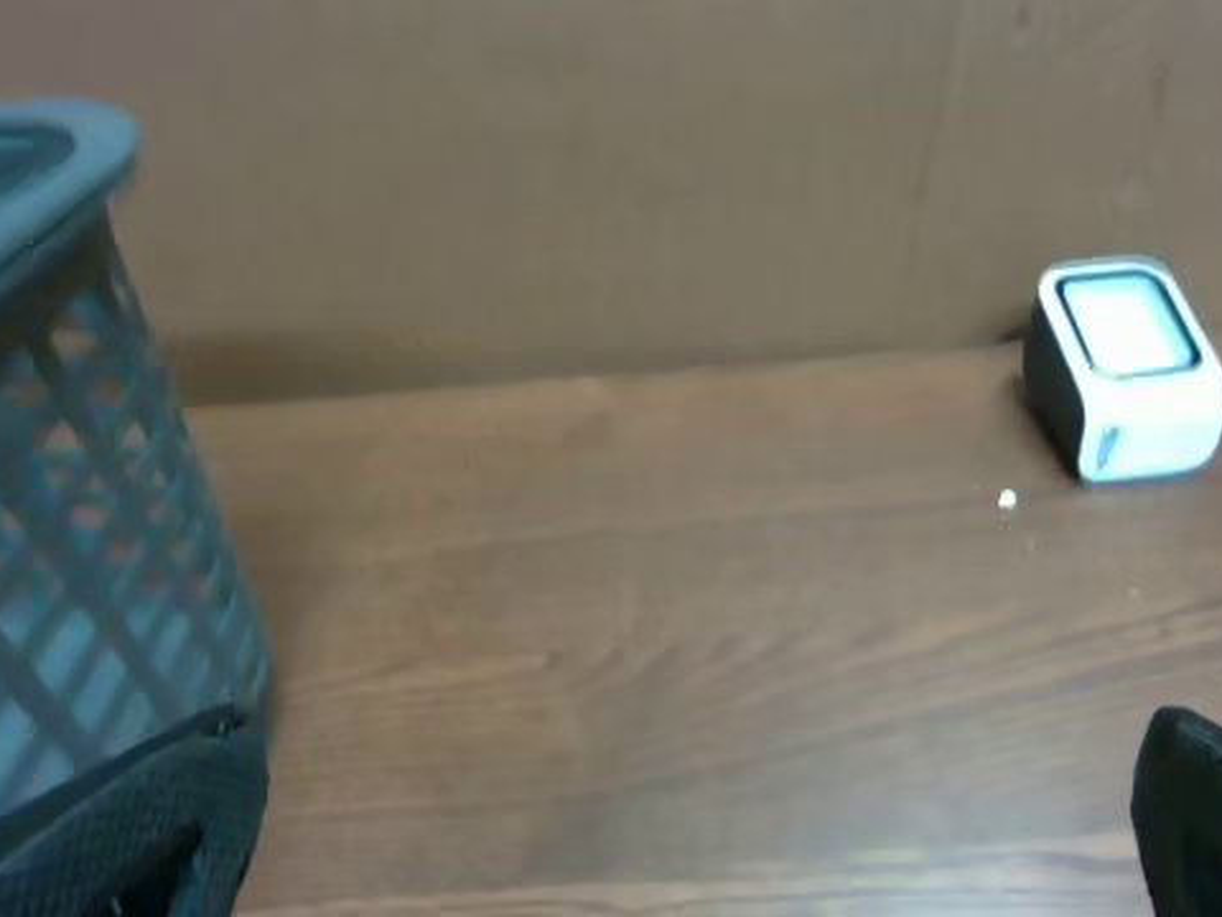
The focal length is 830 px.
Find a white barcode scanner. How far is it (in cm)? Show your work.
Pixel: (1123, 368)
Edge pixels: (1115, 257), (1135, 478)
Size in pixels = sqrt((1135 - 1115)^2 + (478 - 257)^2) = 222 px
True size ≈ 14.3 cm
Distance = focal length * true size / size in pixels = 830 * 14.3 / 222 = 53.5 cm
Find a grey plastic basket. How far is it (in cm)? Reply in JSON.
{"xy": [64, 622], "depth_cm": 24.0}
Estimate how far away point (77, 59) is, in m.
0.488
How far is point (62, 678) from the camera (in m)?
0.239
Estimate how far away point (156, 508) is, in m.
0.286
